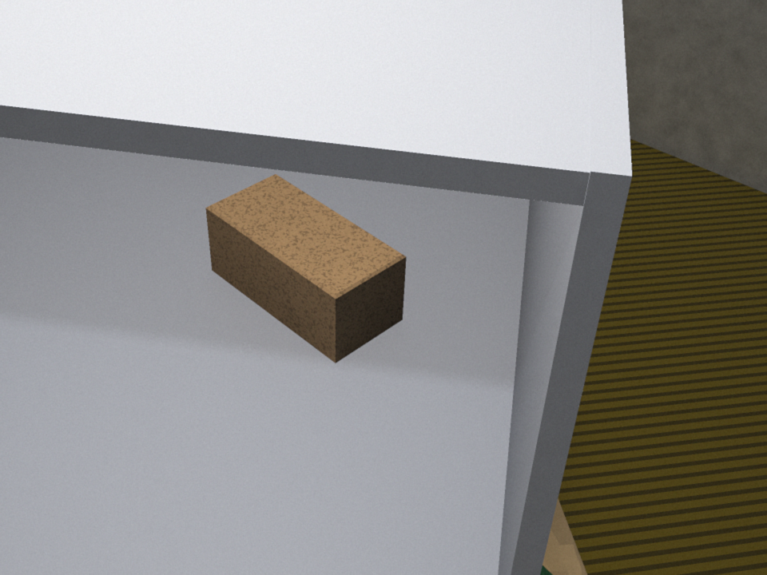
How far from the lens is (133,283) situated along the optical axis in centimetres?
32.6

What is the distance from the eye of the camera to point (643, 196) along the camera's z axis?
2942mm

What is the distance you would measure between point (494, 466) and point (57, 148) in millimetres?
221

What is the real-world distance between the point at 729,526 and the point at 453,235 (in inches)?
73.94

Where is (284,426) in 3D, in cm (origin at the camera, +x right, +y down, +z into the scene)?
(-2.8, 3.9, 28.0)

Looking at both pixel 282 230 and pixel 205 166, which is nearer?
pixel 282 230

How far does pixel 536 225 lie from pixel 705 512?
193.8 cm

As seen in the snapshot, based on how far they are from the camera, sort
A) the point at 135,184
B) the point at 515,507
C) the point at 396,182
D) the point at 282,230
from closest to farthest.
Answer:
the point at 396,182, the point at 515,507, the point at 282,230, the point at 135,184

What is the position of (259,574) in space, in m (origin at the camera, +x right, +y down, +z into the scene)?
(-0.030, 0.070, 0.243)

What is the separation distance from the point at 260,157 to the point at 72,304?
0.637 feet

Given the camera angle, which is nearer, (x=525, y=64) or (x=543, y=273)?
(x=525, y=64)

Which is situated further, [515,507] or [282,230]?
[282,230]

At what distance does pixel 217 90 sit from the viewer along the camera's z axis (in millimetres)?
149

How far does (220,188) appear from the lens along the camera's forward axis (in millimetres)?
370

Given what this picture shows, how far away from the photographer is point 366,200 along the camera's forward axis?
14.44 inches

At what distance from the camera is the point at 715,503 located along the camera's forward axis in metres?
2.07

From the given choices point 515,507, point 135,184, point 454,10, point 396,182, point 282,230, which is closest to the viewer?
point 396,182

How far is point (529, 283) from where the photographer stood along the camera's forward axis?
0.28 m

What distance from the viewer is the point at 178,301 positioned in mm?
320

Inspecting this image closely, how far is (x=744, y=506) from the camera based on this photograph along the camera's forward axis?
206.8 centimetres

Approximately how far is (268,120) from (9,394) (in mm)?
178

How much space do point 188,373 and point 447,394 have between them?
0.08 metres

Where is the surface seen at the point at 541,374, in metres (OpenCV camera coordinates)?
(0.029, 0.016, 0.181)
